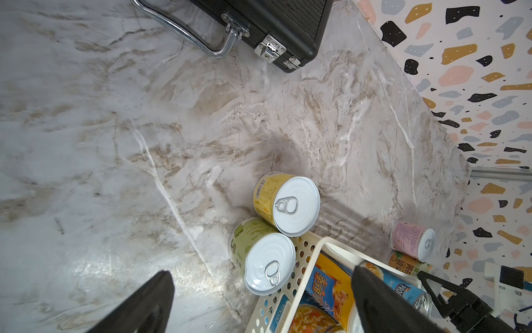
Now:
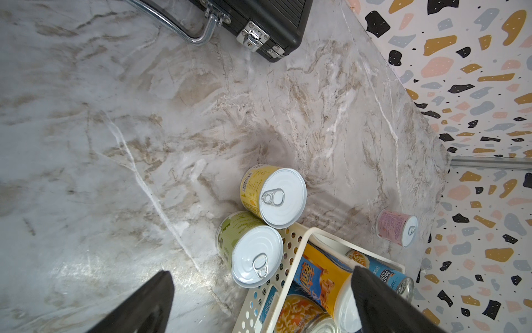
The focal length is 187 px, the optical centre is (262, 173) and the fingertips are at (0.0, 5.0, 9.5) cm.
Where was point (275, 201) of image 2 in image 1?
[289, 208]
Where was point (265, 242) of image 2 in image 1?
[277, 249]
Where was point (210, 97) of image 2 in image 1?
[228, 106]
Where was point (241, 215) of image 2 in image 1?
[254, 221]
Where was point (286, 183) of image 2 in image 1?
[300, 192]
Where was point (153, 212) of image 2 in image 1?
[170, 216]
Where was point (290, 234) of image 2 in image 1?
[302, 242]
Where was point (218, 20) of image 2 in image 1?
[238, 34]
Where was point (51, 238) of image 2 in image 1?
[78, 237]
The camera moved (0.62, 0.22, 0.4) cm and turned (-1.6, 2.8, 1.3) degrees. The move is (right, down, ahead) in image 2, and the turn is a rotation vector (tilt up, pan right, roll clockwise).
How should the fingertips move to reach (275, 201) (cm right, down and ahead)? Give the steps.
Match in image 1: (289, 208)
Lens distortion: small
With the camera's turn undone = (289, 208) rotated by (1.6, -2.8, -1.3) degrees = (280, 202)
Parallax in x = 280 − 275 = 5 px, too small to triangulate
Estimated depth ≈ 23.7 cm
Right of the camera ≈ 1.7 cm
Down from the camera ≈ 3.3 cm
From the fingertips = (right, down, depth) − fingertips = (1.7, 3.3, 23.7) − (0.0, 5.0, 9.5) = (1.7, -1.7, 14.2) cm
Would closing now pinch that exact spot? no
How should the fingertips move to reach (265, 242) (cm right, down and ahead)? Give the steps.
Match in image 1: (277, 249)
Lens distortion: small
With the camera's turn undone = (277, 249) rotated by (1.6, -2.8, -1.3) degrees = (269, 243)
Parallax in x = 269 − 265 = 4 px, too small to triangulate
Estimated depth ≈ 23.7 cm
Right of the camera ≈ 0.3 cm
Down from the camera ≈ 8.2 cm
From the fingertips = (right, down, depth) − fingertips = (0.3, 8.2, 23.7) − (0.0, 5.0, 9.5) = (0.3, 3.2, 14.2) cm
Would closing now pinch that exact spot? no
